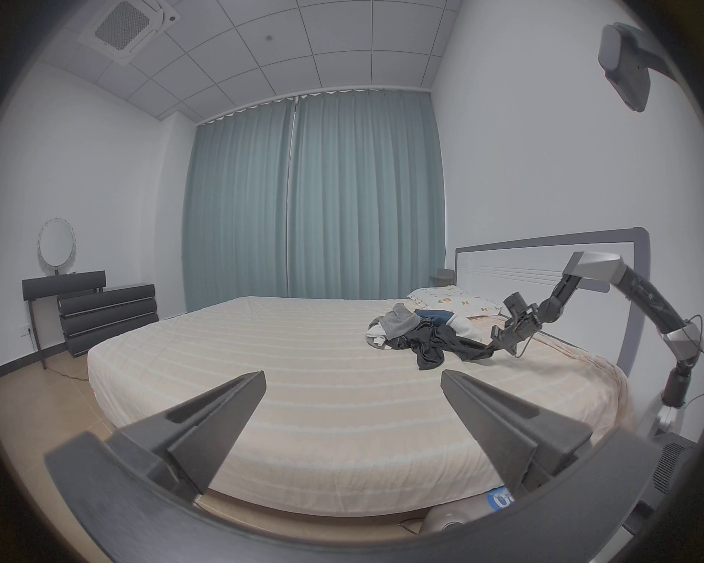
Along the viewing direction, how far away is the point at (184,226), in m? Roughly 2.06 metres
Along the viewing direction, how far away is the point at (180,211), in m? Roughly 1.97 metres
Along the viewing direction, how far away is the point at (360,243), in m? Roughly 1.95 metres
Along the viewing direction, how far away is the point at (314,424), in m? Roughly 0.34 metres
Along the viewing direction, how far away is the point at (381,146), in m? Roughly 1.82 metres
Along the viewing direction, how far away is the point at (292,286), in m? Roughly 2.05 metres
